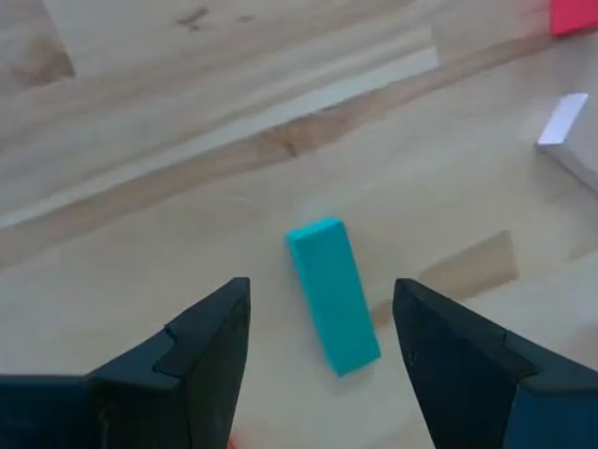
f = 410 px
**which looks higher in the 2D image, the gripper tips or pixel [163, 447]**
In the 2D image, the gripper tips appear higher than pixel [163, 447].

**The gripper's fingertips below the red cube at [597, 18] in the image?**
Yes.

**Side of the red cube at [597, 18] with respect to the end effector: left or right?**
Should be right.

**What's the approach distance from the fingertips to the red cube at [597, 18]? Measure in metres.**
Roughly 0.108 metres.

